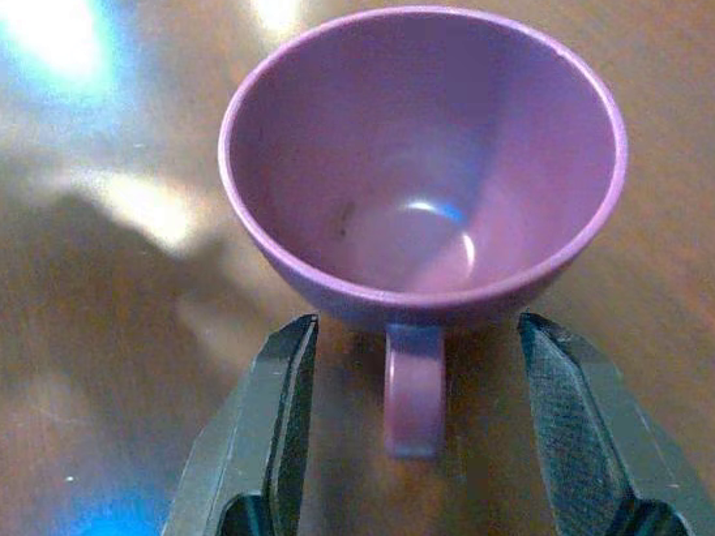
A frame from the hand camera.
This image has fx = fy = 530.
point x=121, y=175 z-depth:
8.6in
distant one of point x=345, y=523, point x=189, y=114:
point x=189, y=114
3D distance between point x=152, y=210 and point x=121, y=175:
1.0in
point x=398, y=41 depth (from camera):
5.8in
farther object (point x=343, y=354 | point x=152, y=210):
point x=152, y=210
